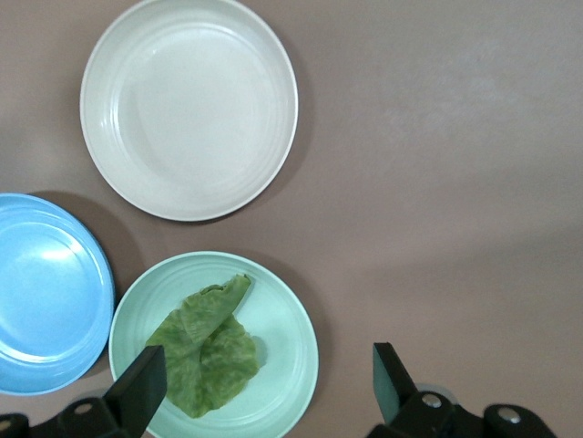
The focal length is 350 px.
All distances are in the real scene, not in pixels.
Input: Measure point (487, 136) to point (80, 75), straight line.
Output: 384 millimeters
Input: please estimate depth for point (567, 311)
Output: 311 millimeters
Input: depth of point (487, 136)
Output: 306 millimeters
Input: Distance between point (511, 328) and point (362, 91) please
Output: 252 millimeters
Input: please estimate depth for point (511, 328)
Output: 317 millimeters
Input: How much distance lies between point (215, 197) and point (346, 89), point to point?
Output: 153 millimeters
